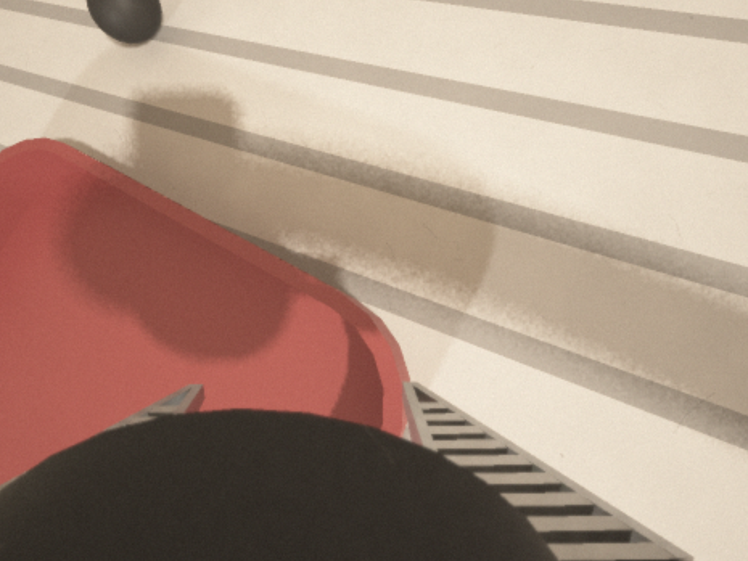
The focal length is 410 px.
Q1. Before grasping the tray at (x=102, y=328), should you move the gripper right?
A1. No.

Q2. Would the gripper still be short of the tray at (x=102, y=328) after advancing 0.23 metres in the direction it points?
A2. No.

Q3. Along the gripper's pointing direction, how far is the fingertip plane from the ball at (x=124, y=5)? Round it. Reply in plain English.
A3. Approximately 0.17 metres.

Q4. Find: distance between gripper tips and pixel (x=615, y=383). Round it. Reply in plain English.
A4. Looks like 0.14 metres.

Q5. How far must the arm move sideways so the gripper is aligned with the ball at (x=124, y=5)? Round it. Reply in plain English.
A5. Maybe 0.12 metres left.

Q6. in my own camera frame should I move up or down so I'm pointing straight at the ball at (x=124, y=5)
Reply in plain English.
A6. Shift up.

